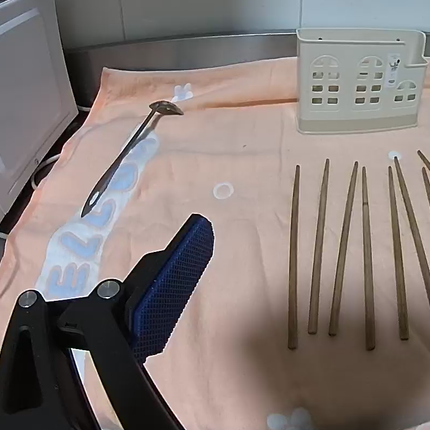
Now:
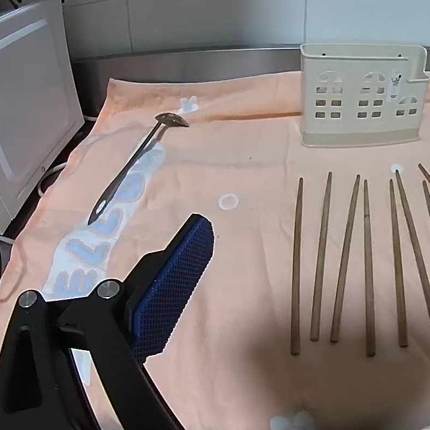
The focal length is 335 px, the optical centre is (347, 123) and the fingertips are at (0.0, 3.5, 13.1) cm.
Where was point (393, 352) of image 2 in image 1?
[393, 346]
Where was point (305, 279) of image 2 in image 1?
[302, 271]
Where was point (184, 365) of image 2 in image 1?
[179, 363]
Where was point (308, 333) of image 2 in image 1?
[306, 326]
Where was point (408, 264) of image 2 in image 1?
[408, 254]
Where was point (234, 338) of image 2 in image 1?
[230, 334]
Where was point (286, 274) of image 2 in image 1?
[283, 266]
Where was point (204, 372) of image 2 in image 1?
[199, 370]
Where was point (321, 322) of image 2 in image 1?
[319, 315]
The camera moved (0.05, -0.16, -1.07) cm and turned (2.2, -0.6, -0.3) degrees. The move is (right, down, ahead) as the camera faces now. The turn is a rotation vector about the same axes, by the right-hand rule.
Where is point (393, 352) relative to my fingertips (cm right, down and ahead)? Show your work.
Match in image 1: (393, 346)
Lens distortion: too large to triangulate
Depth by eye ≈ 22.9 cm
Right of the camera ≈ 3.8 cm
Down from the camera ≈ 19.0 cm
Offset = (right, down, depth) - fingertips = (3.8, 19.0, 22.9) - (0.0, 3.5, 13.1) = (3.8, 15.5, 9.8) cm
Between the fingers? no
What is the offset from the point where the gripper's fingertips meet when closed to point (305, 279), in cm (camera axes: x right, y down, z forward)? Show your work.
Match in image 1: (302, 271)
Lens distortion: too large to triangulate
Depth by eye ≈ 29.3 cm
Right of the camera ≈ -4.1 cm
Down from the camera ≈ 14.9 cm
Offset = (right, down, depth) - fingertips = (-4.1, 14.9, 29.3) - (0.0, 3.5, 13.1) = (-4.1, 11.4, 16.2) cm
Between the fingers? no
